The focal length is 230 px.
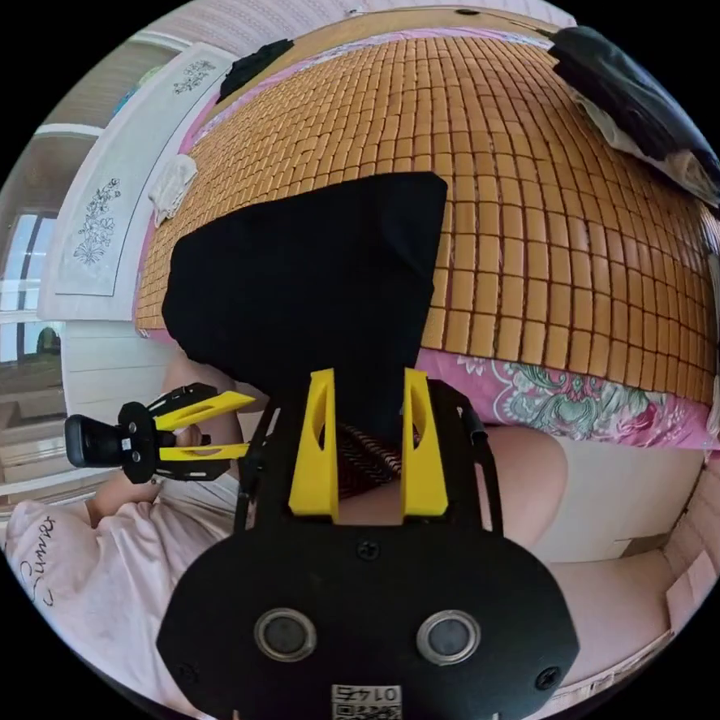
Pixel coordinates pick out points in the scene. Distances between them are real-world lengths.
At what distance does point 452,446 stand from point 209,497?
393 mm

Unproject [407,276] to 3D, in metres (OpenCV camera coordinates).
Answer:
(0.047, -0.086, 0.221)

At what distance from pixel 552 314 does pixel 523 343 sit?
1.69 inches

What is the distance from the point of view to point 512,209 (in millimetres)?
175

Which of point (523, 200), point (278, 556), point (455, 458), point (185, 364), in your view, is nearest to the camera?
point (278, 556)

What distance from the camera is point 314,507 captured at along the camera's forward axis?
0.057m

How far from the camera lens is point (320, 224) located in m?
0.257

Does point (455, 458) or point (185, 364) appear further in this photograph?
point (185, 364)

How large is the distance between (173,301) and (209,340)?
0.154 metres

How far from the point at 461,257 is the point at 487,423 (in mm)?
181

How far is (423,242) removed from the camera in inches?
8.27

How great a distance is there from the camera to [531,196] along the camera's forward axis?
16.5 cm

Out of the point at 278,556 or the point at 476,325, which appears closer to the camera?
the point at 278,556

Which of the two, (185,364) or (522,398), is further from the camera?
(185,364)

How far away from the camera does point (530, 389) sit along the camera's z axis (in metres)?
0.184

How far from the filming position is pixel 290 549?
0.041m

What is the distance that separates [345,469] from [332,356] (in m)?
0.287

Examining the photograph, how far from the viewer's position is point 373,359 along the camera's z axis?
0.789ft

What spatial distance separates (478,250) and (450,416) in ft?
0.622

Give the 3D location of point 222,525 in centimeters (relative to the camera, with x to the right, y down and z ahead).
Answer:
(-20.7, 23.9, 24.4)

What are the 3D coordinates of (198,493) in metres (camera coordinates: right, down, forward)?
(-0.265, 0.211, 0.275)

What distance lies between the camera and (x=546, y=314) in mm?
169

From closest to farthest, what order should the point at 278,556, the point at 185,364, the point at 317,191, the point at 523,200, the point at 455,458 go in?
1. the point at 278,556
2. the point at 455,458
3. the point at 523,200
4. the point at 317,191
5. the point at 185,364
